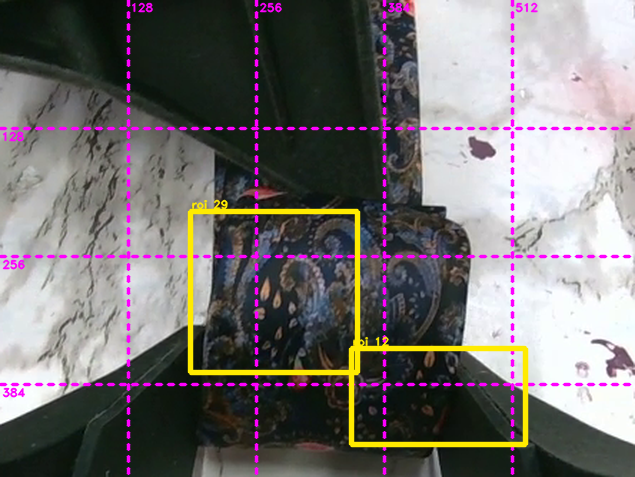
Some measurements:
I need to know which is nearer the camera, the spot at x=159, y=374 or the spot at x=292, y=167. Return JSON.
{"estimate": "spot at x=159, y=374"}
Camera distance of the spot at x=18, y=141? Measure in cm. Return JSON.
{"estimate_cm": 17.4}
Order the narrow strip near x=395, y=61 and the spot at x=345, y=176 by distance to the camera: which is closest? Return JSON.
{"estimate": "spot at x=345, y=176"}
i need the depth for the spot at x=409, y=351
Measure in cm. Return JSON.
{"estimate_cm": 11.9}
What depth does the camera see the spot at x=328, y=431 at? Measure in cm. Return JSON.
{"estimate_cm": 12.2}
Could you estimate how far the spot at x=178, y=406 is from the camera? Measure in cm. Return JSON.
{"estimate_cm": 11.1}
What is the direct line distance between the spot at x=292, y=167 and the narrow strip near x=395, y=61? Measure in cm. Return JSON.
{"estimate_cm": 5.4}
